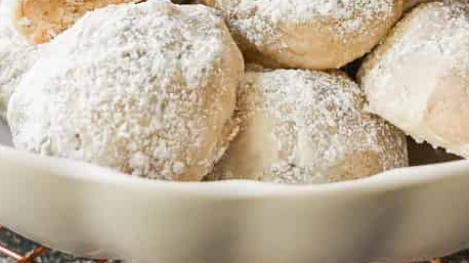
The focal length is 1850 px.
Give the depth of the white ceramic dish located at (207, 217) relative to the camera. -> approx. 30.9 cm
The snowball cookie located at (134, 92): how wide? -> approx. 4.2 cm
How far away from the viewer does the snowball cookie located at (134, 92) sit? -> approx. 32.2 cm
